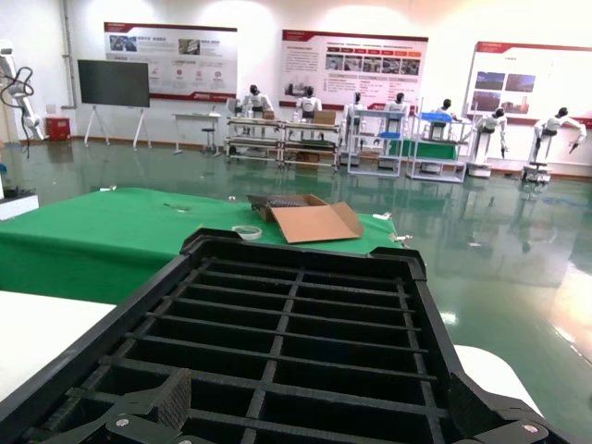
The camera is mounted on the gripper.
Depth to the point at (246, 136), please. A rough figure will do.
Looks like 6.87 m.
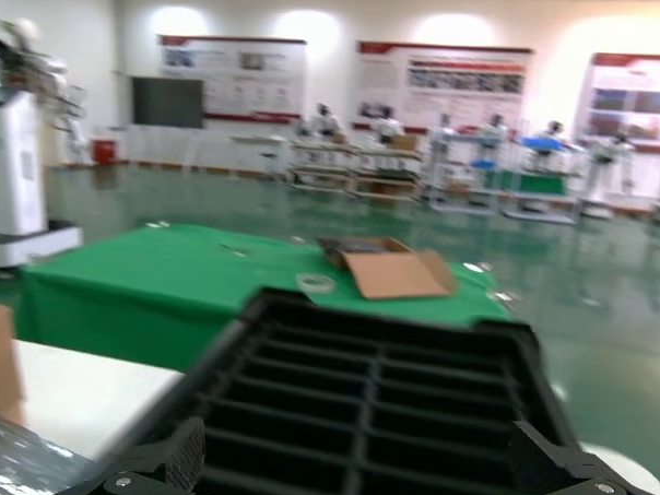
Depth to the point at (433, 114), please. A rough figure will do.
Looks like 6.54 m.
